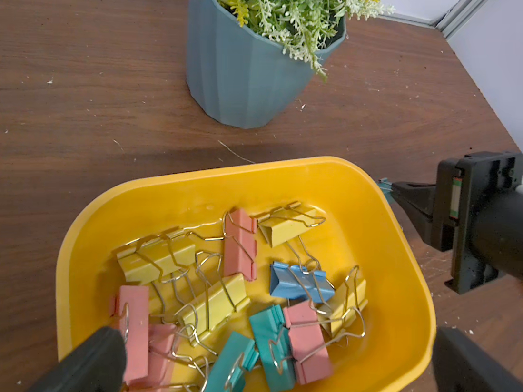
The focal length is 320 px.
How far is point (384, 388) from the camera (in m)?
0.202
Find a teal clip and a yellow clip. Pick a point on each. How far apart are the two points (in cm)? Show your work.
Teal clip: at (236, 360), depth ≈ 21.8 cm
Yellow clip: at (287, 221), depth ≈ 28.7 cm
Gap across the image ≈ 8.3 cm
Depth gap = 28.7 - 21.8 = 6.9 cm
Distance = √(gap across the image² + depth gap²) = √(8.3² + 6.9²) = 10.8 cm
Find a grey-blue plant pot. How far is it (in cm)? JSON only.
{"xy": [246, 81], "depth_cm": 26.7}
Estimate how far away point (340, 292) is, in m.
0.279
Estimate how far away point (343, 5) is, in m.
0.242
